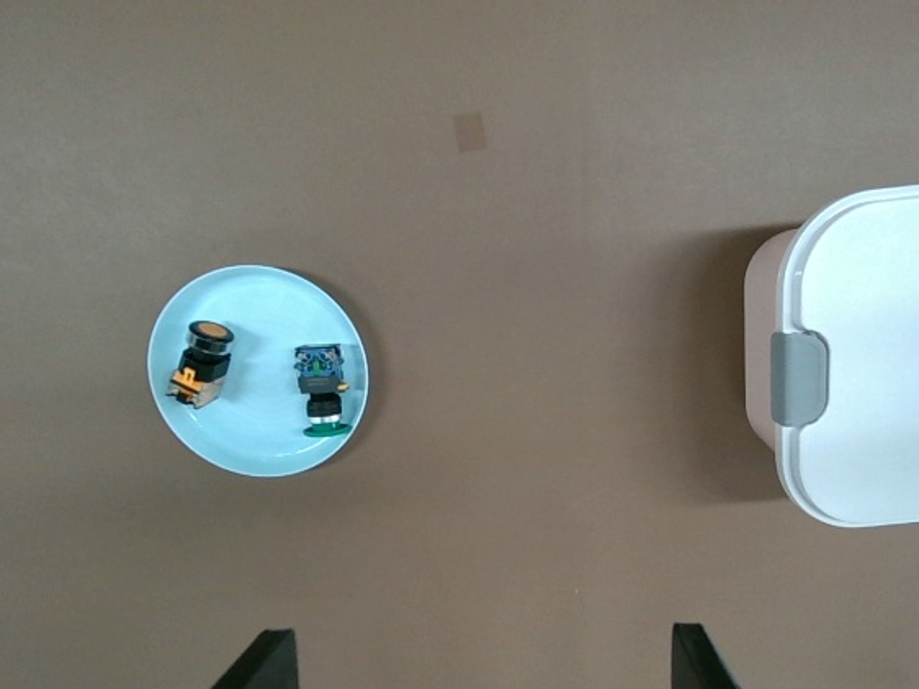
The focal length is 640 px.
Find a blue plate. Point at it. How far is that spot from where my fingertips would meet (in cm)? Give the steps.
Where the fingertips would meet: at (488, 637), depth: about 16.4 cm
Blue plate: at (249, 431), depth: about 56.5 cm
Forward = object depth - fingertip depth = 56.5 - 16.4 = 40.1 cm
Right of the fingertips: about -23.9 cm
Down from the fingertips: about -3.3 cm
Distance = sqrt(forward^2 + right^2 + down^2) = sqrt(40.1^2 + (-23.9)^2 + (-3.3)^2) = 46.8 cm
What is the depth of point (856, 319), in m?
0.42
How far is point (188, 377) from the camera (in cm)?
51.7
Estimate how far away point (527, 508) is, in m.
0.60
